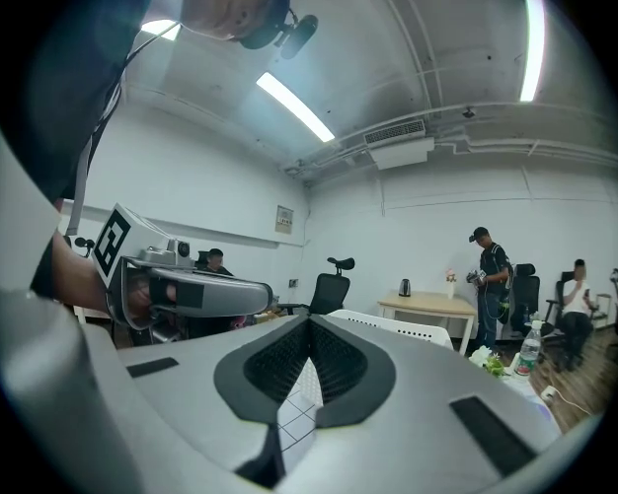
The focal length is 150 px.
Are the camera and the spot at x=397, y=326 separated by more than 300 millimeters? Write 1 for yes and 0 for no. 1
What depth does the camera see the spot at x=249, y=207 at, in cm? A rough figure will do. Approximately 260 centimeters
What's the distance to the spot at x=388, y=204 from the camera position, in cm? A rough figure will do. Approximately 249 centimeters
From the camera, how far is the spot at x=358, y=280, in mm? Approximately 2709 millimeters
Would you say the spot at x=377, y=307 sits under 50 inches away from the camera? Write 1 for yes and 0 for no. 0
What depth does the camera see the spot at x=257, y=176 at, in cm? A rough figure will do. Approximately 268 centimeters
